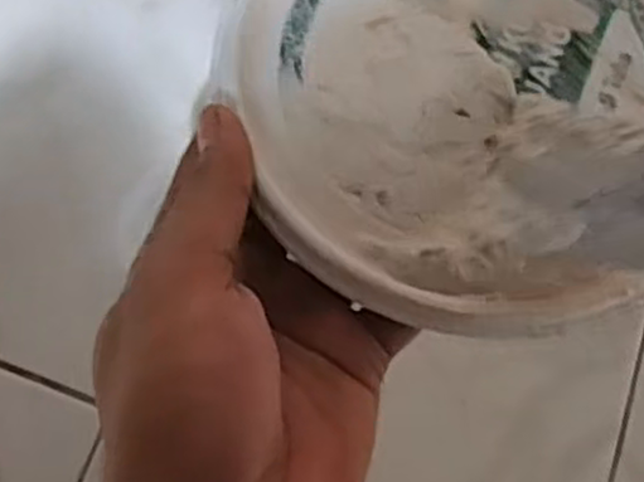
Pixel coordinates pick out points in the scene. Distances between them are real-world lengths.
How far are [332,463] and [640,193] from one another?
11.4 cm

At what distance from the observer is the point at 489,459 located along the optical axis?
58.0cm

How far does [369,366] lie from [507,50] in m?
0.117

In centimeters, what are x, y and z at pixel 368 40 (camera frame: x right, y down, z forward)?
(1.6, -6.8, 29.4)

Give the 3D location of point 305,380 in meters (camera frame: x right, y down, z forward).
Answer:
(-0.005, 0.041, 0.274)

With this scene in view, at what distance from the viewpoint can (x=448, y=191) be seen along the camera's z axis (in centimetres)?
28.5

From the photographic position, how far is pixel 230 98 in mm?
293

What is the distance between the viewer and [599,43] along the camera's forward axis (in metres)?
0.308

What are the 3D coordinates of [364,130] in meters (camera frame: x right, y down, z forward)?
(0.014, -0.036, 0.286)

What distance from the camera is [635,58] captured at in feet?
1.008

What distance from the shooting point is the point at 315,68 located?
0.973 ft

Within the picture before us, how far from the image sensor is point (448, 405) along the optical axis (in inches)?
22.92

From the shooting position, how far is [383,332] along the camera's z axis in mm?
291

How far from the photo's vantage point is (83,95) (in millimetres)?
620

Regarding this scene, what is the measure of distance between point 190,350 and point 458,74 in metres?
0.124

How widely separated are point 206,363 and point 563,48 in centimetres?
16.7
